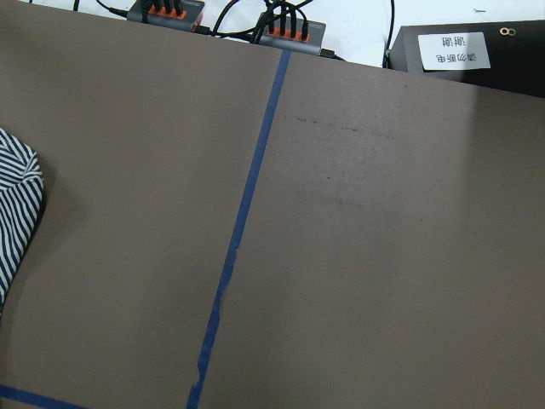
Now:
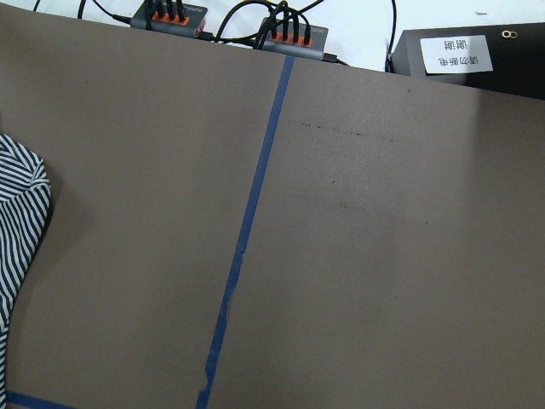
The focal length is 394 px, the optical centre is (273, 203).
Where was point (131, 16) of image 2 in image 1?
[128, 9]
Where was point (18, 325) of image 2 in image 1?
[9, 319]
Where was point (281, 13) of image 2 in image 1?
[278, 7]
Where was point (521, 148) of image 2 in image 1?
[517, 146]
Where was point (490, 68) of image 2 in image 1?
[488, 65]
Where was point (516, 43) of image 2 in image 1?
[514, 40]
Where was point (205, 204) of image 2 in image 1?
[199, 198]
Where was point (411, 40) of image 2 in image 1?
[409, 36]
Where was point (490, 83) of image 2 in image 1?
[487, 79]
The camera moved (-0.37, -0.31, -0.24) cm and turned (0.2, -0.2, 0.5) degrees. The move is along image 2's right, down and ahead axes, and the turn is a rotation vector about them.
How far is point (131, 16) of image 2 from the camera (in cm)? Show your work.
In image 1: (128, 9)
Lens distortion: small
Without the rotation = (128, 9) rotated by (-0.2, 0.2, -0.5) degrees = (128, 12)
Parallax in y = 12 - 16 = -4 px, too small to triangulate
Depth by eye ≈ 55.8 cm
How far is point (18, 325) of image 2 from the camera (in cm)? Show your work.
In image 1: (9, 319)
Lens distortion: small
Without the rotation = (9, 319) rotated by (-0.2, 0.2, -0.5) degrees = (12, 323)
Parallax in x = 12 - 18 = -6 px, too small to triangulate
Depth by eye ≈ 37.9 cm
